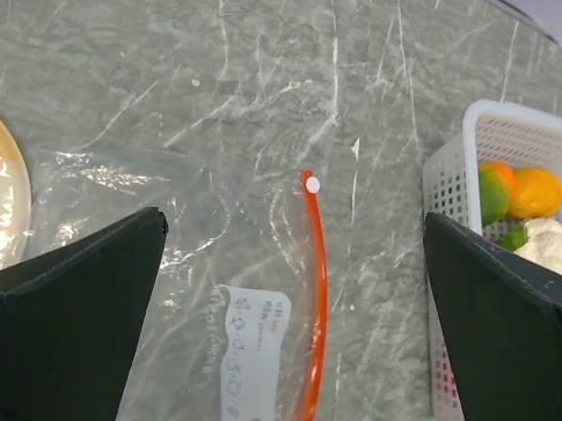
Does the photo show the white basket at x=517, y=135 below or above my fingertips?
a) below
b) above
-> b
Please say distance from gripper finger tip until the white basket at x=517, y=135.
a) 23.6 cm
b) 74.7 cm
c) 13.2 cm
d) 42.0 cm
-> d
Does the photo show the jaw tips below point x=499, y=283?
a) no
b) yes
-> a
